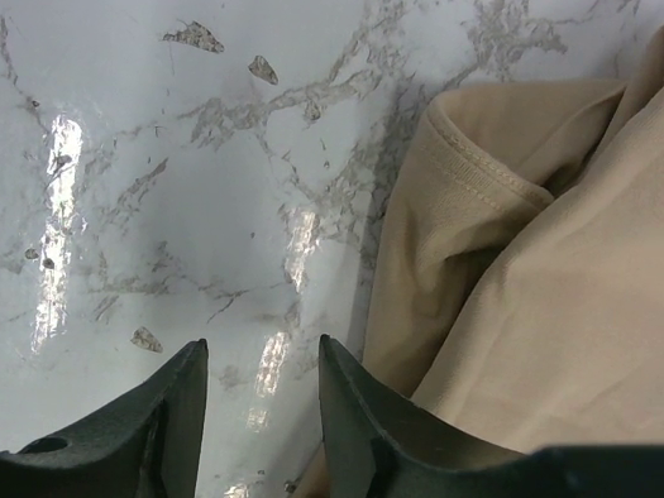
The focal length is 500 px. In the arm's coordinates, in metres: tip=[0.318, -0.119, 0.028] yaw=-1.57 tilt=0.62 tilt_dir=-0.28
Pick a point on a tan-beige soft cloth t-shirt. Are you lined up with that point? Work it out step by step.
Tan-beige soft cloth t-shirt: at (516, 312)
Going straight down, the gripper lands at: (250, 329)
Offset right in the image: about 0.073 m
Offset up in the image: about 0.013 m
Image right, in the arm's axes = (cos(yaw), sin(yaw)) = (cos(-1.57), sin(-1.57)) = (0.001, -1.000)
Image up, in the arm's axes = (-sin(yaw), cos(yaw)) = (1.000, 0.001)
Move = offset right * image right + offset up * image up = 0.073 * (0.001, -1.000) + 0.013 * (1.000, 0.001) = (0.013, -0.073) m
Goal = tip + move = (0.318, -0.119) + (0.013, -0.073) = (0.331, -0.192) m
Distance to move = sqrt(0.013^2 + (-0.073)^2) = 0.074 m
Lined up (within 0.02 m)? 0.074 >= 0.02, so no
